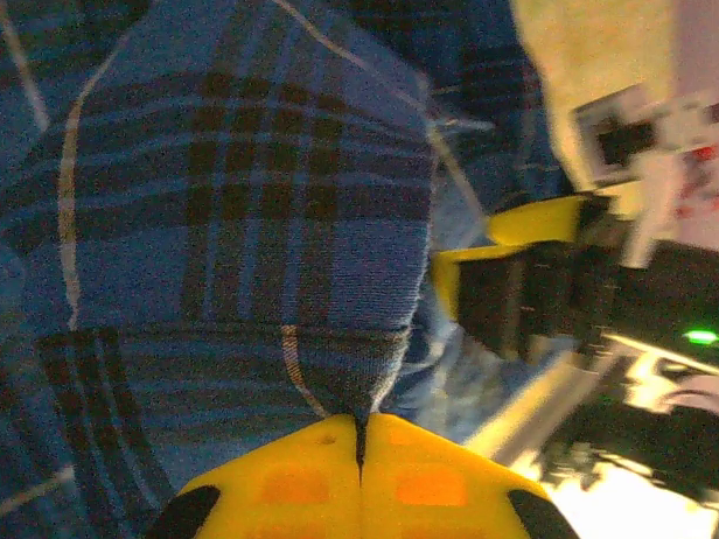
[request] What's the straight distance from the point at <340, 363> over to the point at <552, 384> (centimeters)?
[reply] 43.2 cm.
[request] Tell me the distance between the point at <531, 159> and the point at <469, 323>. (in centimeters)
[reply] 13.7 cm.
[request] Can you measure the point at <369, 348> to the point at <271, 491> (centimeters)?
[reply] 4.1 cm.
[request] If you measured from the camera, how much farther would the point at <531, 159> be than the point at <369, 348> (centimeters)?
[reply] 21.3 cm.
